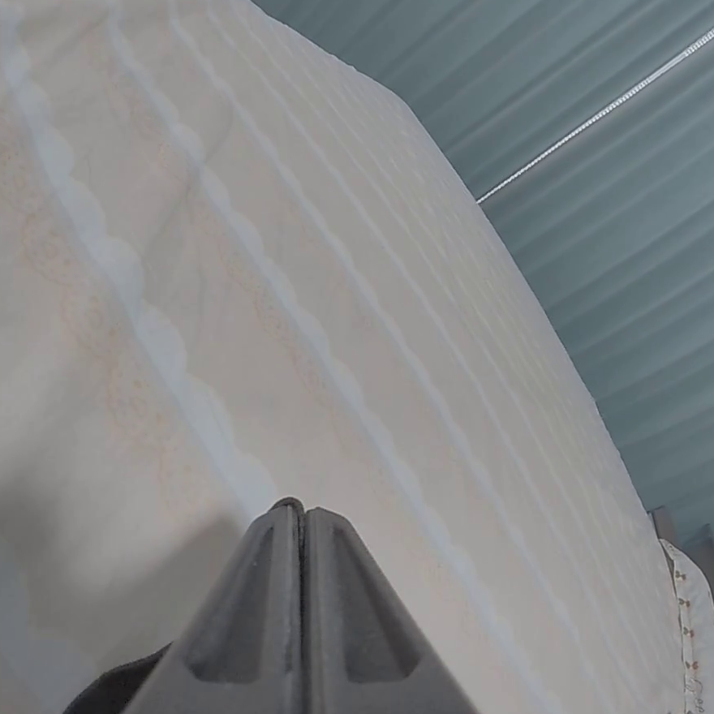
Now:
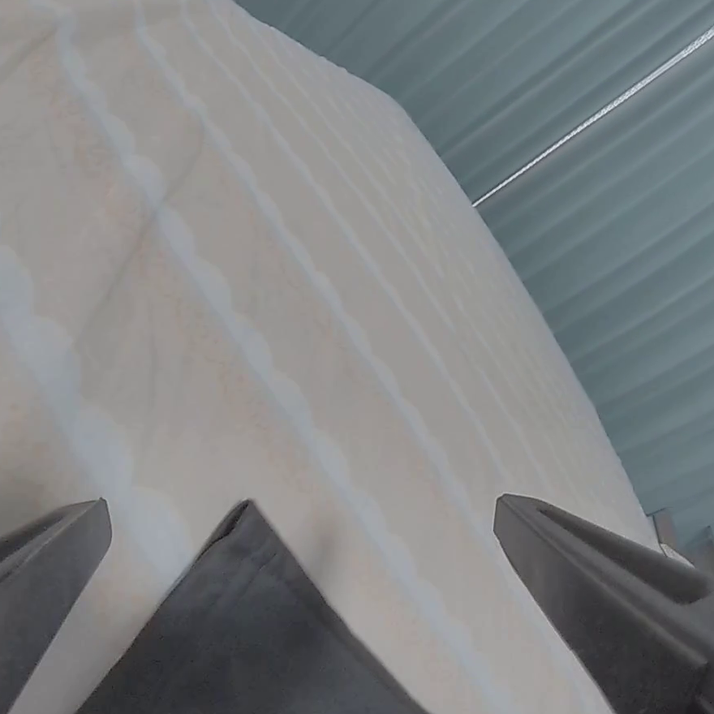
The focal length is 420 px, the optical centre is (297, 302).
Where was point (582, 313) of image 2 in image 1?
[583, 309]
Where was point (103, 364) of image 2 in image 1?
[162, 279]
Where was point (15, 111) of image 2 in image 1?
[80, 79]
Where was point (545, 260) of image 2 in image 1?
[546, 256]
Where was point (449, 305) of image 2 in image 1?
[451, 282]
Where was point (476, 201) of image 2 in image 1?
[480, 198]
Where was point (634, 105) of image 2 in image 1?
[635, 106]
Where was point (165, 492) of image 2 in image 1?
[211, 384]
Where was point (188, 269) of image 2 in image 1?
[226, 217]
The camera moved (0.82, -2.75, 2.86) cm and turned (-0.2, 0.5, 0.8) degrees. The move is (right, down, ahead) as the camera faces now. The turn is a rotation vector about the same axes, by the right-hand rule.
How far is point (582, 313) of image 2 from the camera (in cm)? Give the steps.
Match in image 1: (583, 309)
Lens distortion: too large to triangulate
Depth by eye: about 115.3 cm
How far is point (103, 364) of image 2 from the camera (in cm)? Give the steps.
Match in image 1: (162, 279)
Lens distortion: too large to triangulate
Depth by eye: about 12.1 cm
